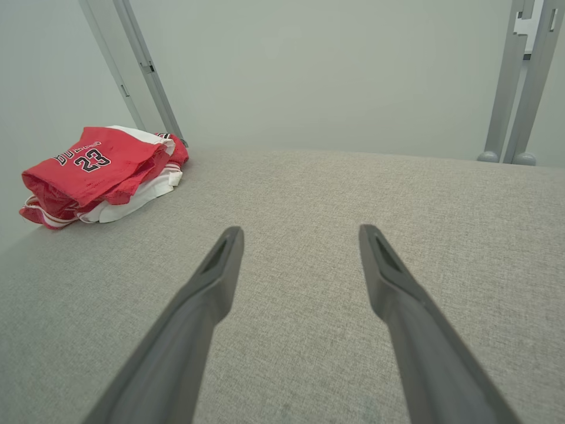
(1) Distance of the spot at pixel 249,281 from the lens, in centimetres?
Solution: 25.4
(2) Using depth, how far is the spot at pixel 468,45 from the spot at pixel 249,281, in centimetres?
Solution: 60.3
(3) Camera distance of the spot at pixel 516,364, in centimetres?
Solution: 15.9
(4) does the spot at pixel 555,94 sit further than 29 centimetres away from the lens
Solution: Yep
